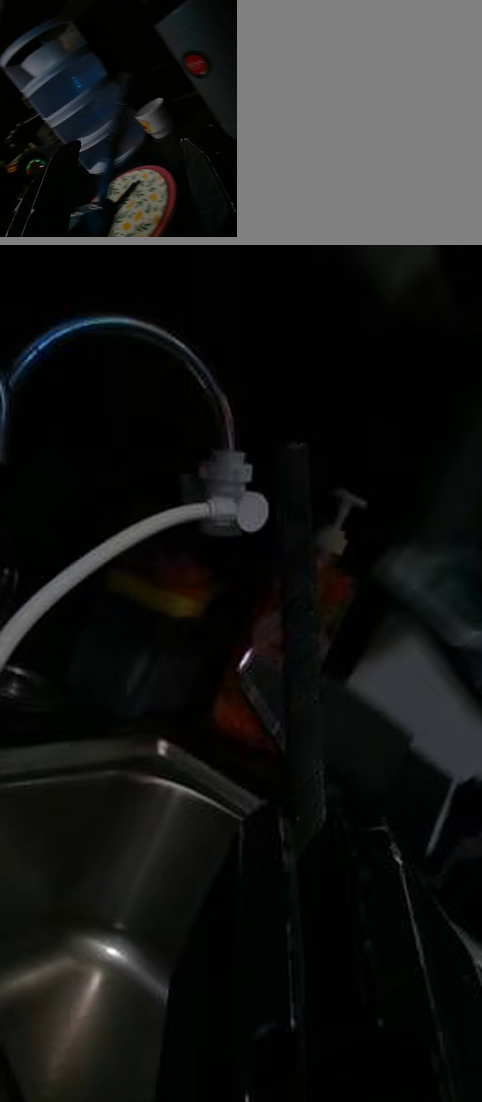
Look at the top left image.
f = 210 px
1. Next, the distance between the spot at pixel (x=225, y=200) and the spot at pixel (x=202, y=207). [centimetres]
1.3 centimetres
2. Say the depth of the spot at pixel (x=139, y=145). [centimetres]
58.5 centimetres
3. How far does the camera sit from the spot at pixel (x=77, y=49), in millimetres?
544 millimetres
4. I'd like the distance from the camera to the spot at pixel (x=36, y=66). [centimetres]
52.9 centimetres
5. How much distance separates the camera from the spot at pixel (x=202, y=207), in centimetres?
8.1 centimetres
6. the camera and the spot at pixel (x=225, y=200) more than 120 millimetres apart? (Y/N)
N
